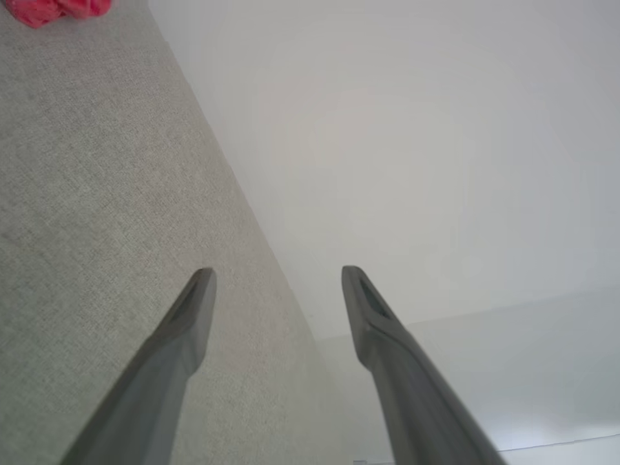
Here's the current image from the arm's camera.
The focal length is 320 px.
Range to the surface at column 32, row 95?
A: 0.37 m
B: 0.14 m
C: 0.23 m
B
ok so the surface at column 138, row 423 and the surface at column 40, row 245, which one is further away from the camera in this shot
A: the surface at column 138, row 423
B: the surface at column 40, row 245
B
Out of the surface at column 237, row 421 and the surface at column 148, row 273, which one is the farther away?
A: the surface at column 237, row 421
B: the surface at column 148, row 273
A
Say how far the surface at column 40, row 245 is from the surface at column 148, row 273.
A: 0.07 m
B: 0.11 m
A
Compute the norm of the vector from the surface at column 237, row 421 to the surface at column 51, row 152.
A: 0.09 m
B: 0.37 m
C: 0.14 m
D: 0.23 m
D
